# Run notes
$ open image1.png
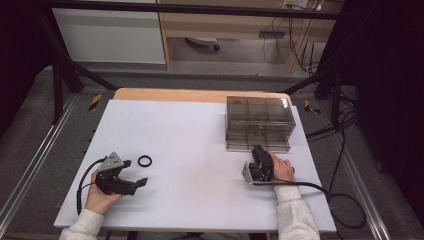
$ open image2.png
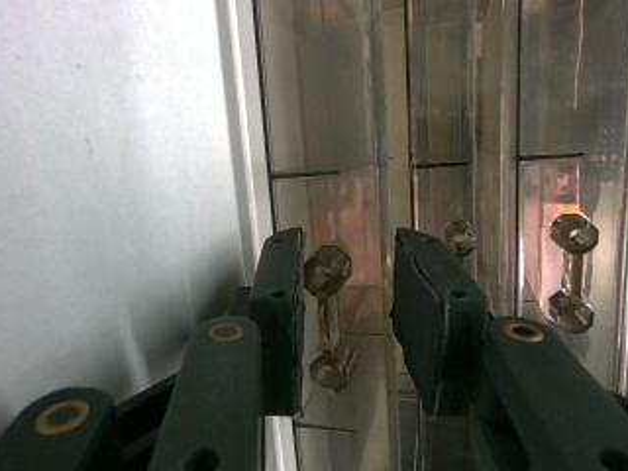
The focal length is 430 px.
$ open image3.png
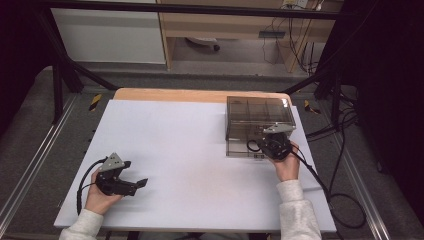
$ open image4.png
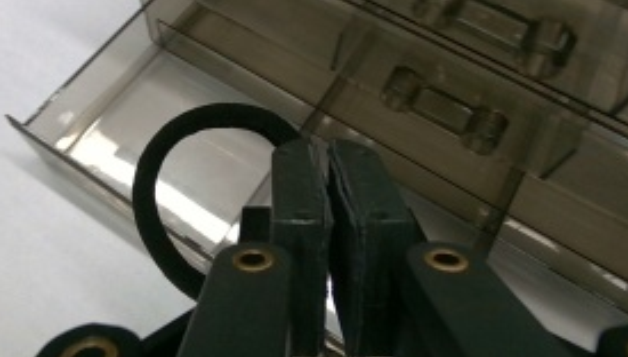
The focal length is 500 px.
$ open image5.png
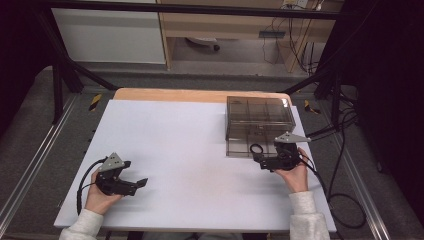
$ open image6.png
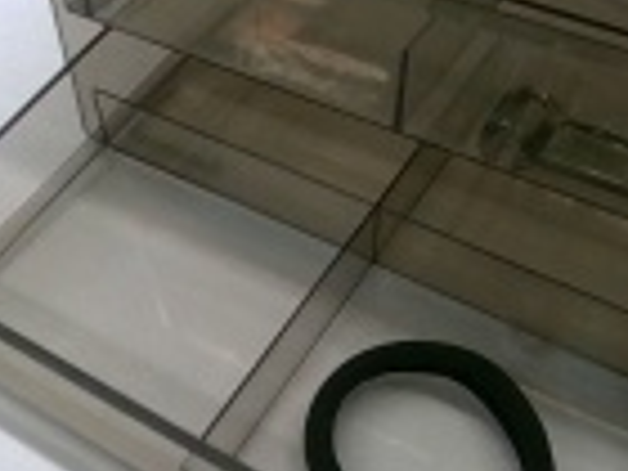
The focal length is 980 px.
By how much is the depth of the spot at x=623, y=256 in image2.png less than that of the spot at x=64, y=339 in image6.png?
0.072m
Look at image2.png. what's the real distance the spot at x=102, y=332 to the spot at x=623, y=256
0.142m
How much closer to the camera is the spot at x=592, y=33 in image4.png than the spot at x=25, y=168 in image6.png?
0.106m
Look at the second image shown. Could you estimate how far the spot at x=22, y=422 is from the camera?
0.045m
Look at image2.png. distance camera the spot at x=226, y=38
0.093m
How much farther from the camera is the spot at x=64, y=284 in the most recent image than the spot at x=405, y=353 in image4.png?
0.135m
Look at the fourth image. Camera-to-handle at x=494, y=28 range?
0.111m
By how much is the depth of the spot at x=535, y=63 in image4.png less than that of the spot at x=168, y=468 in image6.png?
0.057m
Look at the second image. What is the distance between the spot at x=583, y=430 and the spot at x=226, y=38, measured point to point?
0.094m
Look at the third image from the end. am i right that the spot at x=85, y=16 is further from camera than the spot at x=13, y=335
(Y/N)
Y
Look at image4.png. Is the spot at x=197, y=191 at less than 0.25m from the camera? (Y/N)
Y
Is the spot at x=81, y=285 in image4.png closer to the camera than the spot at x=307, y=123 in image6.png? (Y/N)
Y
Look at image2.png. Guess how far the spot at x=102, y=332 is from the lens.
0.066m
